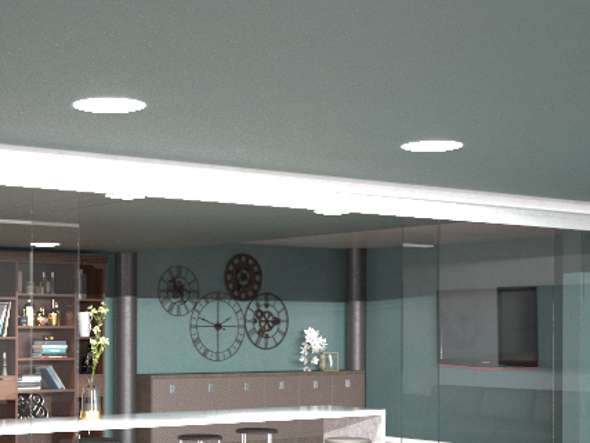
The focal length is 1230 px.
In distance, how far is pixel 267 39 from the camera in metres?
3.30

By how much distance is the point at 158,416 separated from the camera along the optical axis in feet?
26.2

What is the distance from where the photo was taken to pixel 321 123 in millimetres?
4630

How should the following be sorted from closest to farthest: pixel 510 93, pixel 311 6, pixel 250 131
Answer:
pixel 311 6 → pixel 510 93 → pixel 250 131

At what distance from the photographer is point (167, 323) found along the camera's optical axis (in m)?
12.7

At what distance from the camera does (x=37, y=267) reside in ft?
17.0

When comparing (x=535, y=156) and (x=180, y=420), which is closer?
(x=535, y=156)

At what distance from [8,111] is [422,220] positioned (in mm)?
3071

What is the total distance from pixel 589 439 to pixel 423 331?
1.58 m

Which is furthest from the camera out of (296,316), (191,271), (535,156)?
(296,316)

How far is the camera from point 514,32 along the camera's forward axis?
3.30 metres

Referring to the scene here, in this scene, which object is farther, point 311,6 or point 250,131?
point 250,131

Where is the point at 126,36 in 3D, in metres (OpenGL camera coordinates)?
(-0.44, 0.48, -3.23)

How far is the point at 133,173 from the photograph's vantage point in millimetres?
5471

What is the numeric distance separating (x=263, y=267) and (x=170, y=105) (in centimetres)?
949

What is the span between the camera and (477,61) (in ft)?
11.9

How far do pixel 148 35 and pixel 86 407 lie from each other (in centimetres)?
476

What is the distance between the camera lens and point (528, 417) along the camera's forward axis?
7271mm

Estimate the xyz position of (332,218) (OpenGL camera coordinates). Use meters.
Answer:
(0.25, 0.01, -8.50)

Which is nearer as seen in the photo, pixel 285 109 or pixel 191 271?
pixel 285 109

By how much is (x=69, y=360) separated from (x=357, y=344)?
30.0ft

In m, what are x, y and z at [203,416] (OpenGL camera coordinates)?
(-0.60, -1.28, -8.02)

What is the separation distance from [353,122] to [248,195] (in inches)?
56.6
